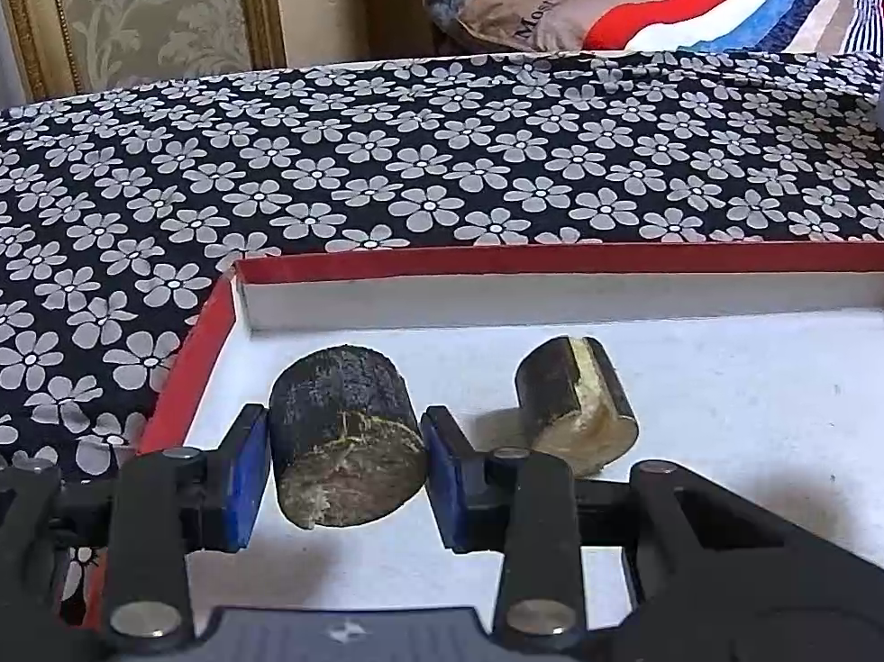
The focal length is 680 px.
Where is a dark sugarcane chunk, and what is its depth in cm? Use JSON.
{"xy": [349, 454], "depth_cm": 12.8}
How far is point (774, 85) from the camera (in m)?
0.463
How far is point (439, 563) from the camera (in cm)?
18.6
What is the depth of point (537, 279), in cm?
25.1
